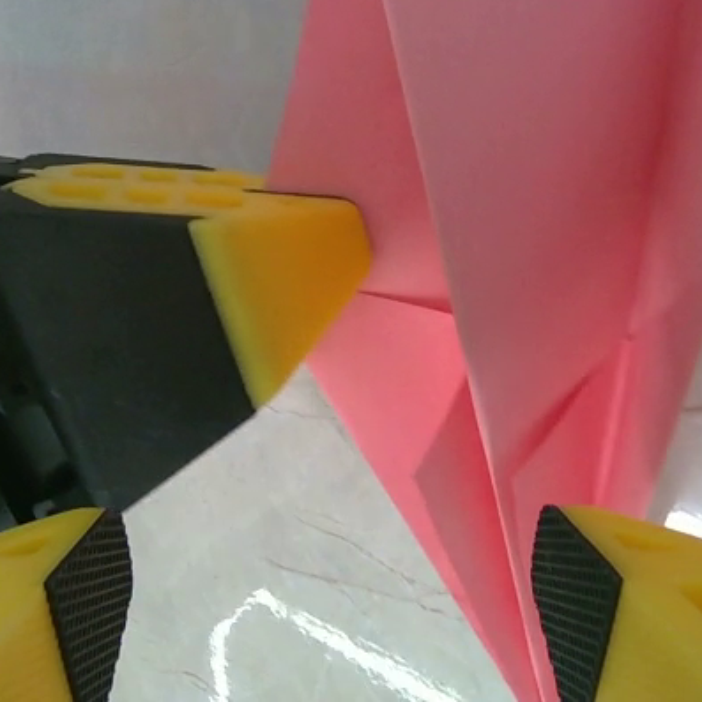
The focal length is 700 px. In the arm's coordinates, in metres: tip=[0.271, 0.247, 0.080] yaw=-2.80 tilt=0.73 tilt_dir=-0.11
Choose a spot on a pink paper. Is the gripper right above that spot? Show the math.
Pink paper: at (526, 64)
Going straight down, the gripper lands at: (485, 437)
Gap right in the picture ≈ 0.005 m
Gap up in the picture ≈ 0.066 m
Picture right, in the arm's axes = (cos(yaw), sin(yaw)) = (cos(-2.80), sin(-2.80)) = (-0.942, -0.335)
Picture up, in the arm's axes = (-sin(yaw), cos(yaw)) = (0.335, -0.942)
Move = gap right · picture right + gap up · picture up = 0.005 · (-0.942, -0.335) + 0.066 · (0.335, -0.942) = (0.017, -0.064) m
New position = tip + move = (0.271, 0.247) + (0.017, -0.064) = (0.288, 0.183) m
Length of the move = √(0.017² + (-0.064)²) = 0.066 m
Lined up (within 0.02 m)? 0.066 ≥ 0.02, so no
